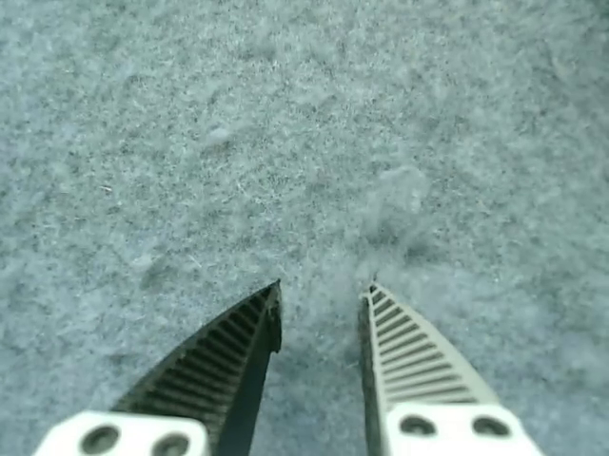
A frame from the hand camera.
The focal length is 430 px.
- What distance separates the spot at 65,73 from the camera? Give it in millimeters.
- 153 millimeters
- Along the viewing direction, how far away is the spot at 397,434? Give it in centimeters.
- 7.2 centimeters
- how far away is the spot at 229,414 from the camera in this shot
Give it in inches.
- 3.3 inches
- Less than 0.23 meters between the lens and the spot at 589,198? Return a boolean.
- true
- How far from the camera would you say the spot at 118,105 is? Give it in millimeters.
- 150 millimeters
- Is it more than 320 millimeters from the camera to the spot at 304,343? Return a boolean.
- false
